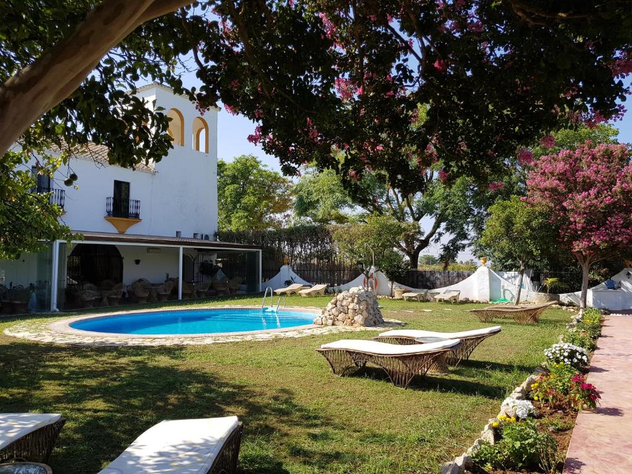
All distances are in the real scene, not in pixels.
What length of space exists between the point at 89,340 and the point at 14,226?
3724 millimetres

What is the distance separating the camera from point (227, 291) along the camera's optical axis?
21.7 metres

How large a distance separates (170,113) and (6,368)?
19.9 m

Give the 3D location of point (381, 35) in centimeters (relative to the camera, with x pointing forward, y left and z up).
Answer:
(493, -72, 222)

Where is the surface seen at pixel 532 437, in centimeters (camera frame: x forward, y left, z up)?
(333, -162, -150)

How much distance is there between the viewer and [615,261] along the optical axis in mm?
17875

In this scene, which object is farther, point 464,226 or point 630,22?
point 464,226

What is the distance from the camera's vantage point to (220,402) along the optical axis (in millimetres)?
4973

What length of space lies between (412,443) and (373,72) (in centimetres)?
385

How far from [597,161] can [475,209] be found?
10.7 meters

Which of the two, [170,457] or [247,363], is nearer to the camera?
[170,457]

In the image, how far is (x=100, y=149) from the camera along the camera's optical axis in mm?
20156

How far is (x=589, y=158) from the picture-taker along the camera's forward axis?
1473cm

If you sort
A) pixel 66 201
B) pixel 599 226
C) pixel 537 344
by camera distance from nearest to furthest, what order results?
pixel 537 344 → pixel 599 226 → pixel 66 201

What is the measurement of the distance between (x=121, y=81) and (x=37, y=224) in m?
2.85

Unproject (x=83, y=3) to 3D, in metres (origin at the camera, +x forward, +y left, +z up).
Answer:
(5.01, 2.60, 2.62)

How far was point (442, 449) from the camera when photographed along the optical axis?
12.1 feet

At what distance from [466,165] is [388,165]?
2.68ft

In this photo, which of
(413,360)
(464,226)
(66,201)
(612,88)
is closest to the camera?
(612,88)

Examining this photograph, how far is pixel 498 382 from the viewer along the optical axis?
5883 millimetres

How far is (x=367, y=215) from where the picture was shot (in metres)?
23.0

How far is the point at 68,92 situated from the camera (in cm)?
248

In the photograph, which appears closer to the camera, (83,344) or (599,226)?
(83,344)
